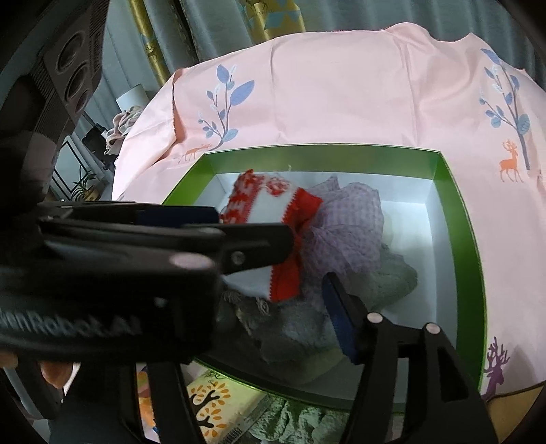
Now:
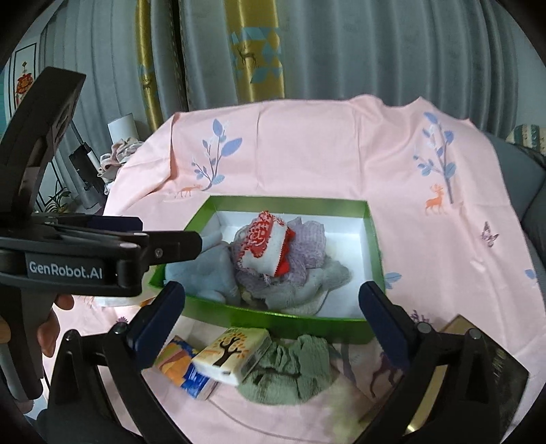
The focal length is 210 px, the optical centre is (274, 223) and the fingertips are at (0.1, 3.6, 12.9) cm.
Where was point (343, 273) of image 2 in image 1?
[407, 279]
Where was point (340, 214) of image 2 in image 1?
[399, 172]
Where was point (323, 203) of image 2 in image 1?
[373, 152]
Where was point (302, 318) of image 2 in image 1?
[326, 395]
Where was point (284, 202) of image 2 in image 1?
[313, 153]
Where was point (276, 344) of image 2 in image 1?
[283, 403]
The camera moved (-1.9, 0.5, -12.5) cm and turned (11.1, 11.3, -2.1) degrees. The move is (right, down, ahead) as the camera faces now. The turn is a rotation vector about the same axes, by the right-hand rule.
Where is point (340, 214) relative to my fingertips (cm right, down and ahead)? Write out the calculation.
Same point in image 1: (399, 172)
Lens distortion: too large to triangulate
Depth by eye ≈ 32.9 cm
Right of the camera ≈ 10.8 cm
Down from the camera ≈ -1.5 cm
From the fingertips = (right, down, depth) - fingertips = (10.8, -1.5, 32.9) - (0.1, 3.6, 12.9) = (10.7, -5.1, 20.0) cm
Would closing now pinch that exact spot? no
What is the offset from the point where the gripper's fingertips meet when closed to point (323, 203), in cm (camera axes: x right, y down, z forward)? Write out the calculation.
Same point in image 1: (373, 152)
Lens distortion: too large to triangulate
Depth by eye ≈ 32.3 cm
Right of the camera ≈ 7.7 cm
Down from the camera ≈ -3.2 cm
From the fingertips = (right, down, depth) - fingertips = (7.7, -3.2, 32.3) - (0.1, 3.6, 12.9) = (7.6, -6.8, 19.4) cm
Would closing now pinch that exact spot? no
